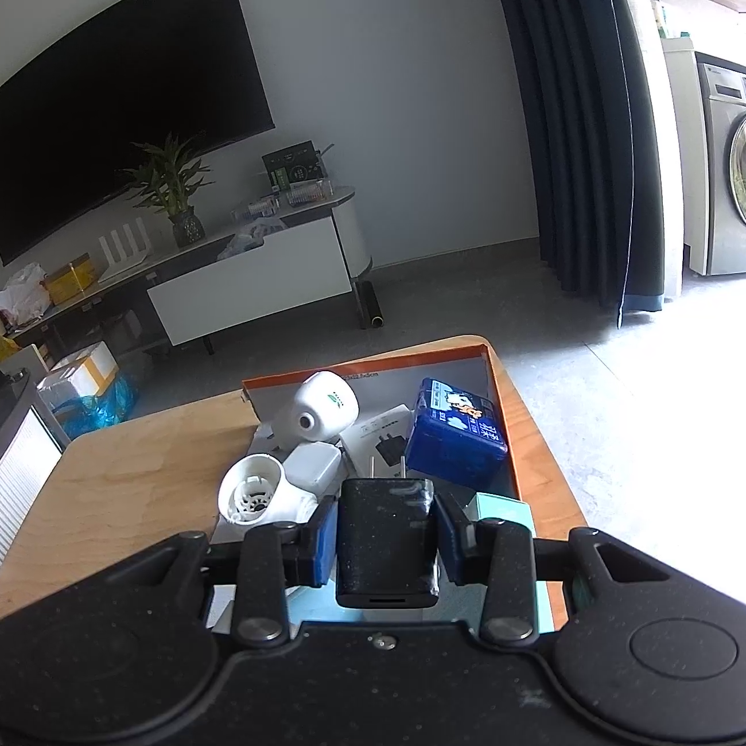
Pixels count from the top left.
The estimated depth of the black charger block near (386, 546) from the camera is 116 mm.
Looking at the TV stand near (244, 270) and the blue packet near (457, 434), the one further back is the TV stand.
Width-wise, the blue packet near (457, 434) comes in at 57 mm.
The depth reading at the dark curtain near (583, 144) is 923 mm.
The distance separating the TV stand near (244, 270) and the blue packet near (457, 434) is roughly 1035 mm.
